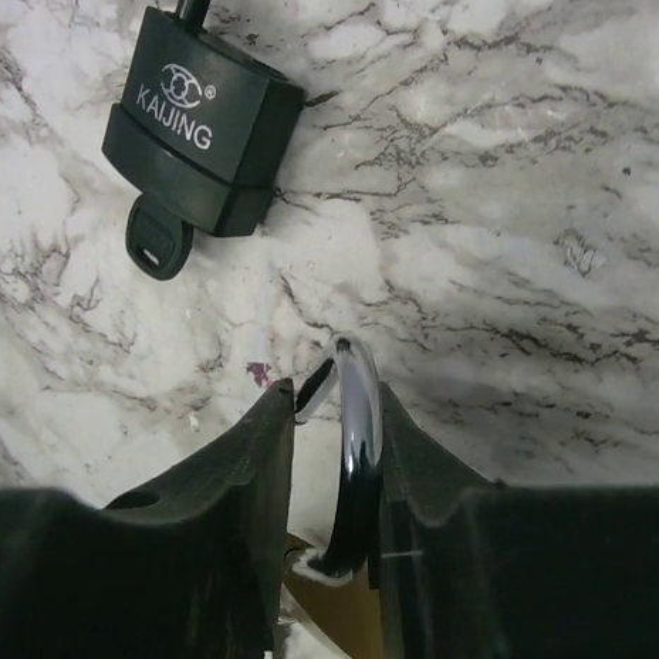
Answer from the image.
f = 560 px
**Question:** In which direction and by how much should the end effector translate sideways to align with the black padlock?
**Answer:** 37 millimetres to the left, approximately.

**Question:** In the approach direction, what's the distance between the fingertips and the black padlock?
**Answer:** 60 millimetres.

